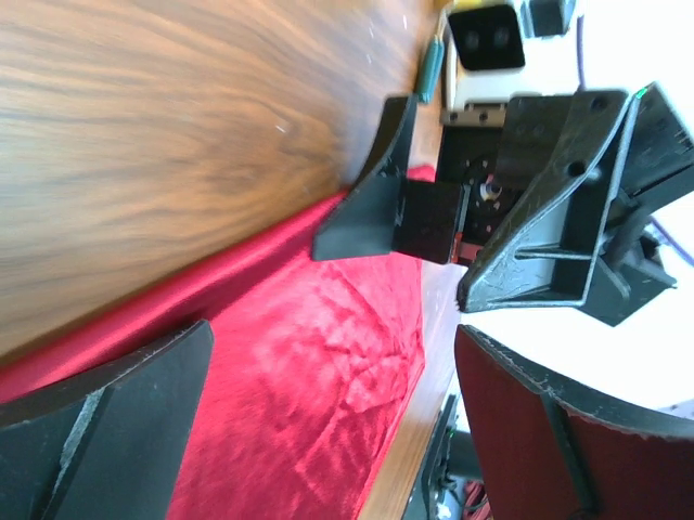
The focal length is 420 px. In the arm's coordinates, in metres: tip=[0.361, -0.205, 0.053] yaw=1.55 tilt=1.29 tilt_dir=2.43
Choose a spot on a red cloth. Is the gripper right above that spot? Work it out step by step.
Red cloth: at (317, 365)
Going straight down, the gripper lands at: (228, 324)
Gap right in the picture ≈ 0.080 m
Gap up in the picture ≈ -0.034 m
Picture right, in the arm's axes = (cos(yaw), sin(yaw)) = (cos(1.55), sin(1.55)) = (0.021, 1.000)
Picture up, in the arm's axes = (-sin(yaw), cos(yaw)) = (-1.000, 0.021)
Move = gap right × picture right + gap up × picture up = 0.080 × (0.021, 1.000) + (-0.034) × (-1.000, 0.021) = (0.036, 0.079) m
Goal = tip + move = (0.361, -0.205) + (0.036, 0.079) = (0.397, -0.126) m
Distance to move = √(0.036² + 0.079²) = 0.087 m
Lined up (within 0.02 m)? 0.087 ≥ 0.02, so no
